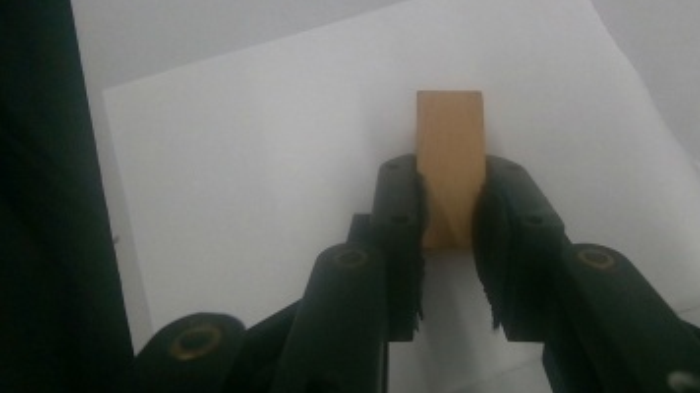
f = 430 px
The true length of the small tan wooden block @ (451, 109), not its pixel size, is 3 centimetres.
